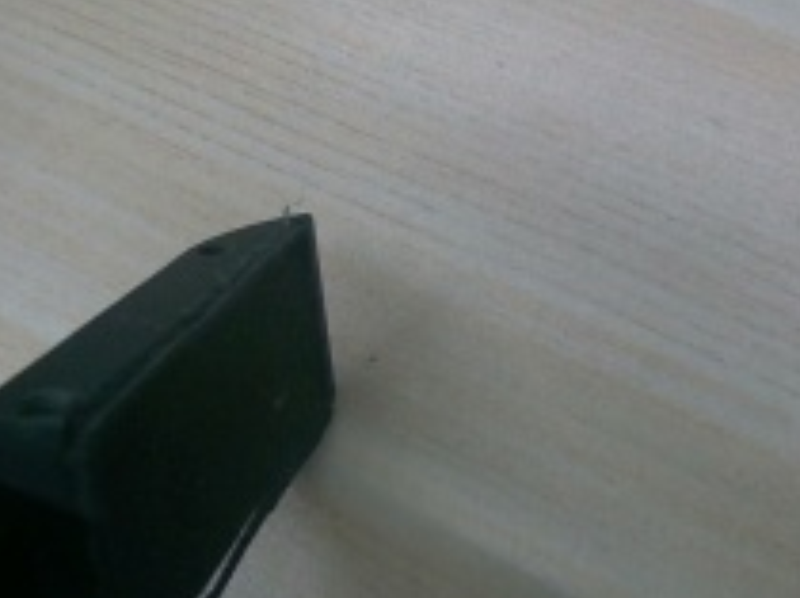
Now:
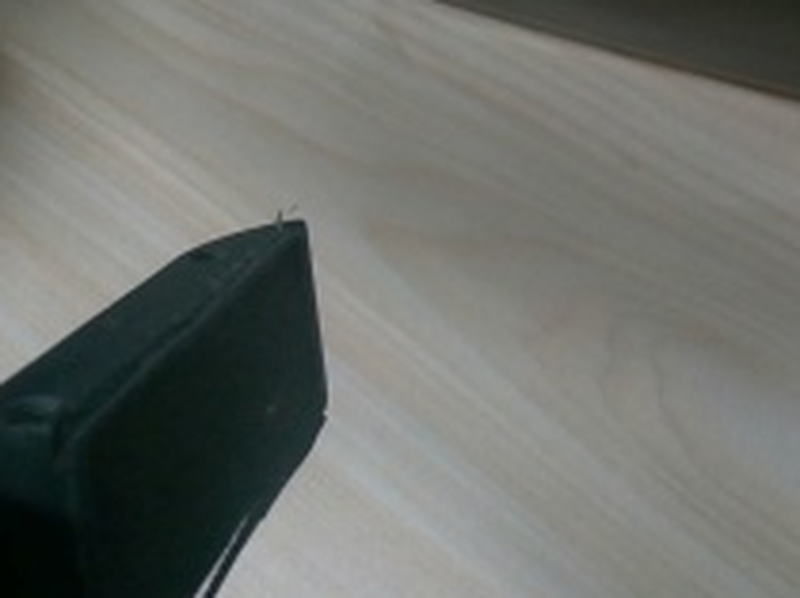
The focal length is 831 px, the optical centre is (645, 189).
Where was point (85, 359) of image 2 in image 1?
on the gripper
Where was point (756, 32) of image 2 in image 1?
out of view
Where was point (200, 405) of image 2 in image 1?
on the gripper
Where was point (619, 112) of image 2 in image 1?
out of view
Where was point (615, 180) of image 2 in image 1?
out of view
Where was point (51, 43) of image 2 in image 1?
out of view
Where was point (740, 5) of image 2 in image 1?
out of view
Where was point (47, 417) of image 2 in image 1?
on the gripper
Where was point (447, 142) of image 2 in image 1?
out of view
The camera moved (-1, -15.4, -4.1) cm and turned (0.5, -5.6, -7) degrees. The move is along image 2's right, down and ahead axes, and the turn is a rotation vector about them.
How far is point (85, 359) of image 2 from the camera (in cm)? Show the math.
Same point in image 1: it moves with the camera, so can't triangulate
Depth by eye ≈ 5.9 cm
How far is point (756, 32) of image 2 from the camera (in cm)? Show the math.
Same point in image 1: out of view, so can't triangulate
Depth by eye ≈ 22.3 cm
